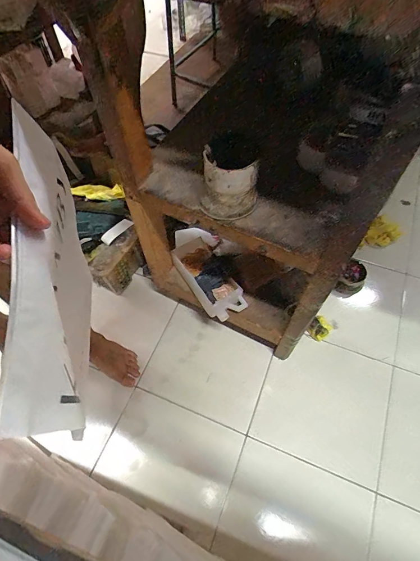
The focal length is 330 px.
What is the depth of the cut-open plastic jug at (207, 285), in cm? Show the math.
Opposite edges: (180, 245), (229, 317)
True size ≈ 21.9 cm
Size in the image = sqrt((229 - 180)^2 + (317 - 245)^2) = 87 px
Distance from the camera = focal length * true size / size in the image = 330 * 21.9 / 87 = 83.1 cm
